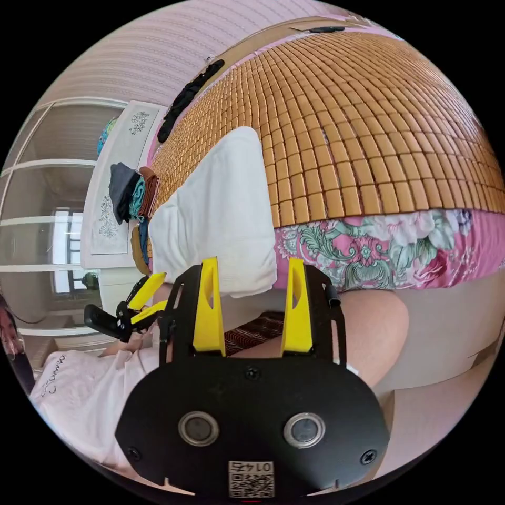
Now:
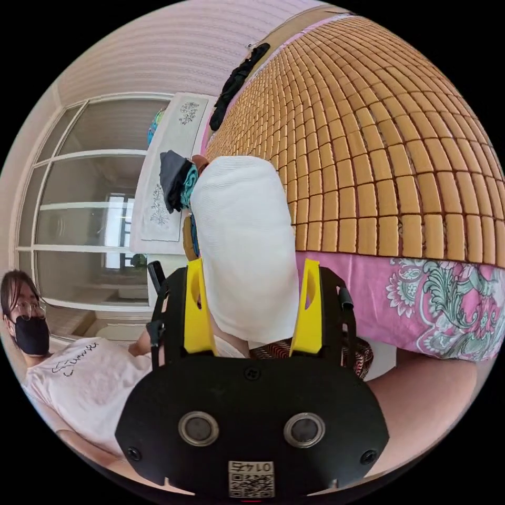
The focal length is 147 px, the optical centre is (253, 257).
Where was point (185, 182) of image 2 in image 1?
[134, 193]
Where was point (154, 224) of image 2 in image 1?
[103, 238]
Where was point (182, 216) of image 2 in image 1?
[130, 227]
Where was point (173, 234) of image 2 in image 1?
[122, 247]
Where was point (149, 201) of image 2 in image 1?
[97, 213]
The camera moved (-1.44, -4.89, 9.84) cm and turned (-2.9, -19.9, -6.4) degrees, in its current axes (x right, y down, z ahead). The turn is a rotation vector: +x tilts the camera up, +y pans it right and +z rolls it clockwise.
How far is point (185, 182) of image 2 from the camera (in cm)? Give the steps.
In image 1: (134, 193)
Lens distortion: too large to triangulate
Depth by eye ≈ 64.8 cm
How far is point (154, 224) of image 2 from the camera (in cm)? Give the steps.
In image 1: (103, 238)
Lens distortion: too large to triangulate
Depth by eye ≈ 102.7 cm
